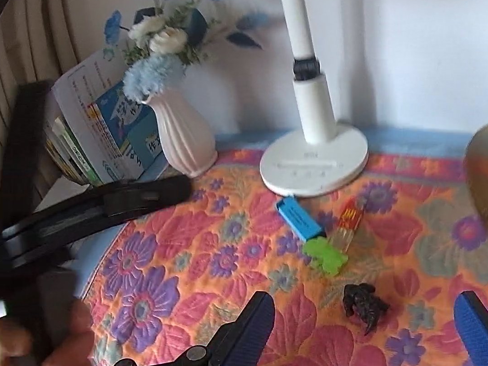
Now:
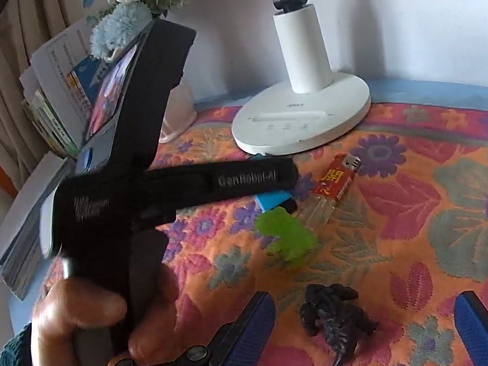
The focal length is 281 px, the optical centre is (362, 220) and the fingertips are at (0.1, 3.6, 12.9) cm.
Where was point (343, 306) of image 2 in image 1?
[370, 295]
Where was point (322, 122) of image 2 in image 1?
[335, 171]
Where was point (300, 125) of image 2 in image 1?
[318, 173]
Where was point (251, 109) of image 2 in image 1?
[274, 155]
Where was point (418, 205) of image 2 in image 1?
[407, 233]
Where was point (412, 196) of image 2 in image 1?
[403, 227]
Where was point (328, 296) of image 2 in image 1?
[360, 290]
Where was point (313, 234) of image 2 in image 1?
[344, 254]
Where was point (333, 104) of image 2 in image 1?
[341, 156]
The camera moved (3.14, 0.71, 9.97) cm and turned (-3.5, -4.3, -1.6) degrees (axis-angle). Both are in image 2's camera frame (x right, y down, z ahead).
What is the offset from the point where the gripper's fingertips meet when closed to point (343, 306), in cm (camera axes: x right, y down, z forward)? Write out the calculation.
Match in image 1: (370, 295)
Lens distortion: small
With the camera's turn undone = (370, 295) rotated by (3.5, 4.3, 1.6) degrees = (389, 278)
Disparity in x = 389 - 343 = 46 px
Pixels from centre = 389 - 362 = 27 px
Depth = (focal length · move right - pixels from centre · move ahead) / disparity = (281 · 3.14 - 27 · 9.97) / 46 = (882.34 - 269.19) / 46 = 613.15 / 46 = 13.3 cm
Right of the camera = (x - centre x) · depth / focal length = (343 - 362) · 13.3 / 281 = -0.9 cm
Down from the camera = (y - centre y) · depth / focal length = (306 - 220) · 13.3 / 281 = 4.1 cm
From the fingertips = (right, down, depth) - fingertips = (-0.9, 4.1, 13.3) - (0.1, 3.6, 12.9) = (-1.0, 0.5, 0.4) cm
Is that point where the fingertips would close? yes
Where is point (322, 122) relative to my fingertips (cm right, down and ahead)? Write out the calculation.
Match in image 1: (335, 171)
Lens distortion: small
With the camera's turn undone = (335, 171) rotated by (3.5, 4.3, 1.6) degrees = (358, 153)
Disparity in x = 358 - 322 = 36 px
Pixels from centre = 358 - 362 = -4 px
Depth = (focal length · move right - pixels from centre · move ahead) / disparity = (281 · 3.14 - (-4) · 9.97) / 36 = (882.34 - (-39.88)) / 36 = 922.22 / 36 = 25.6 cm
Right of the camera ≈ -3.8 cm
Down from the camera ≈ -9.4 cm
From the fingertips = (right, down, depth) - fingertips = (-3.8, -9.4, 25.6) - (0.1, 3.6, 12.9) = (-3.9, -13.0, 12.7) cm
Is that point where the fingertips would close? no
